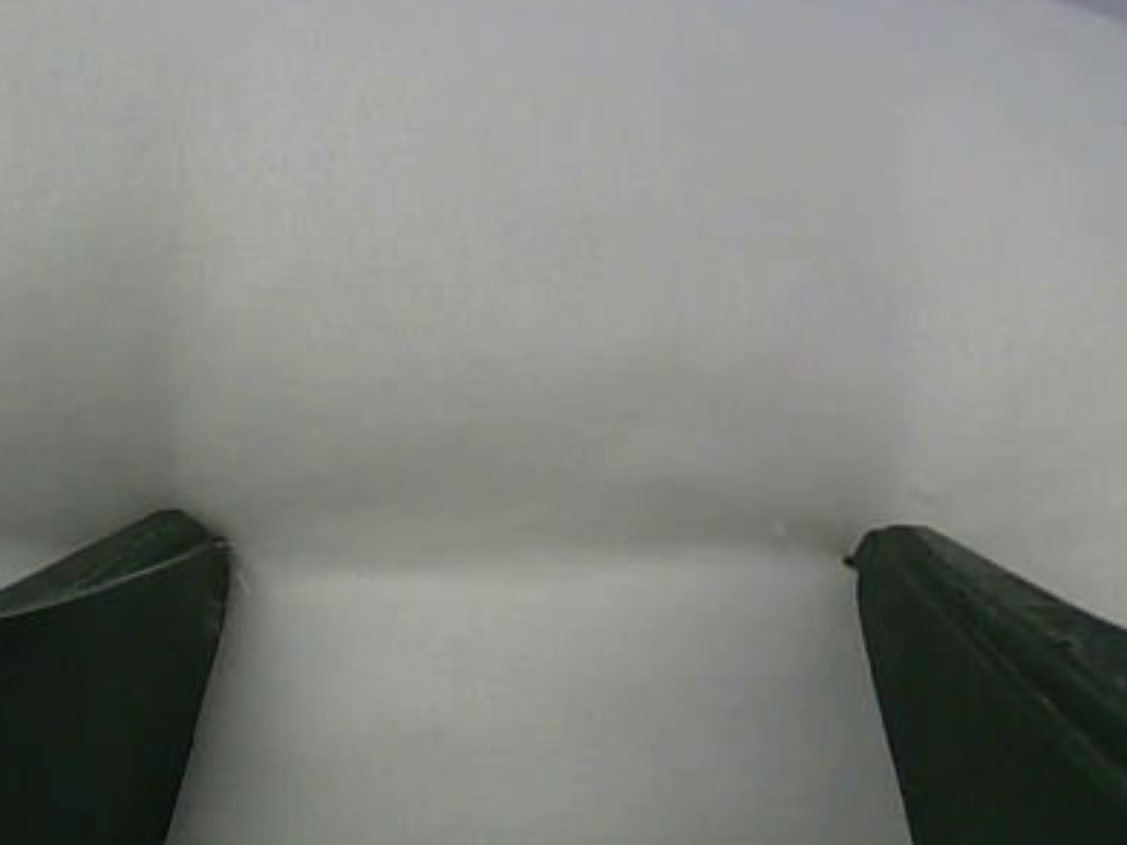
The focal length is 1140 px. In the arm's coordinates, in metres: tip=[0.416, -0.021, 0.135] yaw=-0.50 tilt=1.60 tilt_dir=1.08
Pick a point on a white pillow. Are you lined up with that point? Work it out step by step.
White pillow: pixel (543, 278)
Going straight down, the gripper lands at: (532, 554)
Gap right in the picture ≈ -0.001 m
Gap up in the picture ≈ 0.015 m
Picture right, in the arm's axes = (cos(yaw), sin(yaw)) = (cos(-0.50), sin(-0.50)) = (0.878, -0.479)
Picture up, in the arm's axes = (-sin(yaw), cos(yaw)) = (0.479, 0.878)
Move = gap right × picture right + gap up × picture up = -0.001 × (0.878, -0.479) + 0.015 × (0.479, 0.878) = (0.006, 0.014) m
Target = tip + move = (0.416, -0.021) + (0.006, 0.014) = (0.422, -0.007) m
Length of the move = √(0.006² + 0.014²) = 0.015 m
Lined up (within 0.02 m)? 0.015 < 0.02, so yes
